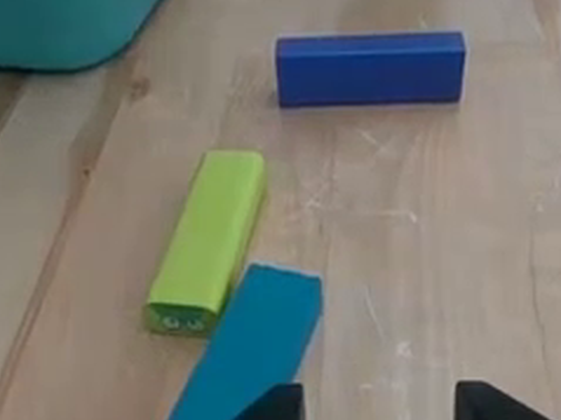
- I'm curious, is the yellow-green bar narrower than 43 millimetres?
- yes
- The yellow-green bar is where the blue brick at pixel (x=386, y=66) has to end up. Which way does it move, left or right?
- left
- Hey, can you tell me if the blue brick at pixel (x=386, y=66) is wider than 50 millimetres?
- no
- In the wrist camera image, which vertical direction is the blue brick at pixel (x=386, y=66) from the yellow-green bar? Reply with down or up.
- up
